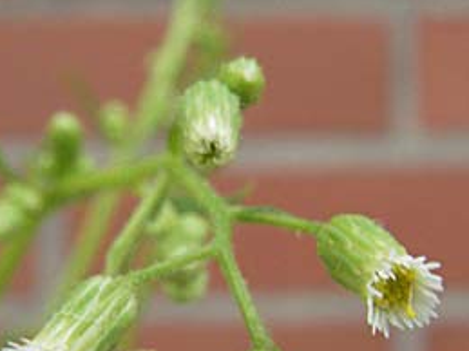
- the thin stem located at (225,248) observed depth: 5 inches
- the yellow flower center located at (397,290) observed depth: 5 inches
